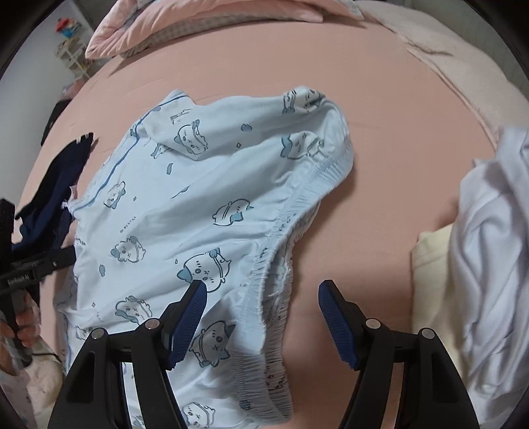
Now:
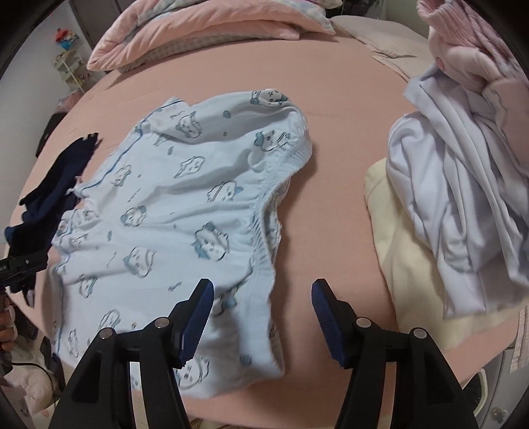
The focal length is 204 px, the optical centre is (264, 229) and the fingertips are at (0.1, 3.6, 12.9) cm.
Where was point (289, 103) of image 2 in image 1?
[327, 100]
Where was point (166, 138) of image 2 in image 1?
[165, 149]
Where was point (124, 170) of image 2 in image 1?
[118, 188]
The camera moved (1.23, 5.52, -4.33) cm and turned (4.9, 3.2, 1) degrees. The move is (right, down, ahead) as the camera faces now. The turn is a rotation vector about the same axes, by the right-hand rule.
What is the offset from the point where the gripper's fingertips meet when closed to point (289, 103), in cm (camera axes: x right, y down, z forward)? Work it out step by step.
Match in image 1: (327, 100)
Lens distortion: too large to triangulate
Depth by eye: about 18.0 cm
Right of the camera: about 2.6 cm
Down from the camera: about -13.0 cm
From the fingertips = (right, down, depth) - fingertips = (2.6, -13.0, 18.0) - (0.1, 3.6, 12.9) = (2.5, -16.6, 5.1) cm
Between the fingers? no
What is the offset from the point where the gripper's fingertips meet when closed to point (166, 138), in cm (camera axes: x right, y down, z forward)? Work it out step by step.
Match in image 1: (165, 149)
Lens distortion: too large to triangulate
Depth by eye: about 24.4 cm
Right of the camera: about -13.9 cm
Down from the camera: about -12.9 cm
From the fingertips = (right, down, depth) - fingertips = (-13.9, -12.9, 24.4) - (0.1, 3.6, 12.9) = (-14.0, -16.5, 11.5) cm
Between the fingers? no
